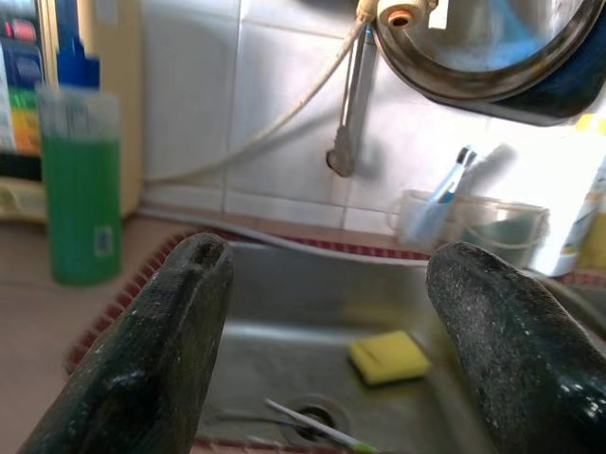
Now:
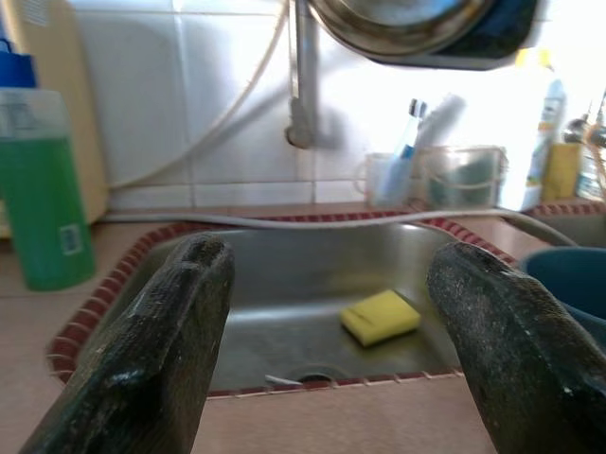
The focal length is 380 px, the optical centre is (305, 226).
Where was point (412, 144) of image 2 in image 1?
[452, 190]
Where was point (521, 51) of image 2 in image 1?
[583, 115]
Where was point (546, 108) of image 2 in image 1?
[598, 178]
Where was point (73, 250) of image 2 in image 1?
[104, 250]
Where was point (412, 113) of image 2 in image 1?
[459, 161]
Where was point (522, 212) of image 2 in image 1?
[553, 277]
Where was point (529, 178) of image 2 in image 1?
[567, 245]
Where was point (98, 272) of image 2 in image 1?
[122, 274]
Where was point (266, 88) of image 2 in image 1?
[315, 109]
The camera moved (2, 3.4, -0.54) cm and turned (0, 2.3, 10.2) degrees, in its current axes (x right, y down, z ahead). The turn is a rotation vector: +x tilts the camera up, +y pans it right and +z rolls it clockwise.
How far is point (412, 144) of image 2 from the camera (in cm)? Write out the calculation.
In image 1: (452, 190)
Lens distortion: small
Without the rotation = (452, 190) rotated by (0, -2.3, -10.2) degrees = (426, 167)
Disparity in y = 167 − 144 = 23 px
Pixels from centre = 167 − 226 = -59 px
Depth = (focal length × move down − pixels from centre × move ahead) ÷ disparity = (380 × 3.4 − (-59) × (-0.54)) ÷ 23 = (1292 − 31.86) ÷ 23 = 1260.14 ÷ 23 = 54.8 cm
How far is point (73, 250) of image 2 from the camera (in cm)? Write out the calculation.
In image 1: (104, 250)
Lens distortion: small
Without the rotation = (104, 250) rotated by (0, -2.3, -10.2) degrees = (92, 288)
Disparity in y = 288 − 250 = 38 px
Pixels from centre = 288 − 226 = 62 px
Depth = (focal length × move down − pixels from centre × move ahead) ÷ disparity = (380 × 3.4 − 62 × (-0.54)) ÷ 38 = (1292 − (-33.48)) ÷ 38 = 1325.48 ÷ 38 = 34.9 cm
